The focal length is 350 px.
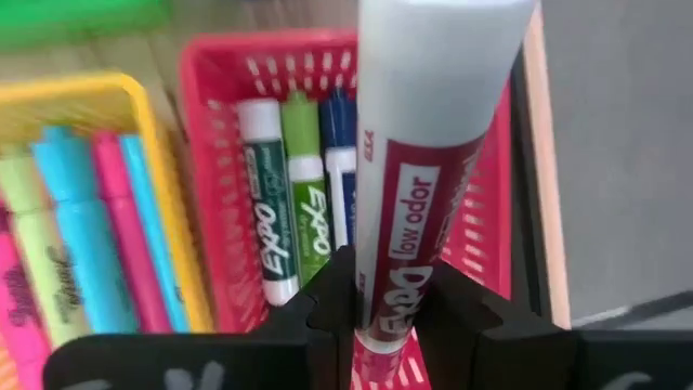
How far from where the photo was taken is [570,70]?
42.29 inches

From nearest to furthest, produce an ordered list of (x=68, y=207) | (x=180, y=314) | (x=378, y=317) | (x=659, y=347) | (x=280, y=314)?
(x=659, y=347)
(x=280, y=314)
(x=378, y=317)
(x=68, y=207)
(x=180, y=314)

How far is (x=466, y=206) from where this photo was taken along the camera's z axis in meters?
0.160

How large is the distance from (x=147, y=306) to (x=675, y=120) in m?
1.564

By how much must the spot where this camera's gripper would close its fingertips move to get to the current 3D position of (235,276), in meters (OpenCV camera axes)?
(-0.054, 0.012, 0.027)

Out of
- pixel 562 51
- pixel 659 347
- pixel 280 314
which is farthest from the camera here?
pixel 562 51

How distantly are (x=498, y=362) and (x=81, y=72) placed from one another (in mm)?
195

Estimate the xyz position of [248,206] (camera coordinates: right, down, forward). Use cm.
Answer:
(-4.4, 0.4, 15.7)

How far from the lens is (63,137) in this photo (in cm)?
13.2

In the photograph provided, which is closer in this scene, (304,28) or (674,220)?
(304,28)

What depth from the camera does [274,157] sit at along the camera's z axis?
0.503 ft

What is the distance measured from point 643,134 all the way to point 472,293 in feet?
4.731

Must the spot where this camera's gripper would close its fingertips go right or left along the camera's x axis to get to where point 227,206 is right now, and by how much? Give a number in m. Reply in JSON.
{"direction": "left", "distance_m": 0.056}

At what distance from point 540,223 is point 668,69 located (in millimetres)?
1380

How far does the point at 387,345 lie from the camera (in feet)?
0.310

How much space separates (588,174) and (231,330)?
1303 mm

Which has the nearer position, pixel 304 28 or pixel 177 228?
pixel 177 228

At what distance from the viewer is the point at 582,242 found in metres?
1.160

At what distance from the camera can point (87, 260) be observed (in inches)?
5.47

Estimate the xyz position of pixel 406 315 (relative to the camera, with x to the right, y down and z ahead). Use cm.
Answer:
(1.4, 2.9, 8.6)

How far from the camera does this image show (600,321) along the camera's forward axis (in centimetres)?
122.5

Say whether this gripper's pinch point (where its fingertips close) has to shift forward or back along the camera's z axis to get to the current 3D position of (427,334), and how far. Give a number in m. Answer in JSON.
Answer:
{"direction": "back", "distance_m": 0.024}

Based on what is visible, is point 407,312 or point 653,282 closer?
point 407,312

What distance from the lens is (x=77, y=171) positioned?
13.5 centimetres

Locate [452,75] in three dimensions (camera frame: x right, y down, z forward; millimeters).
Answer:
(12, -14, 42)

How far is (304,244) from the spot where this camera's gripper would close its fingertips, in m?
0.065
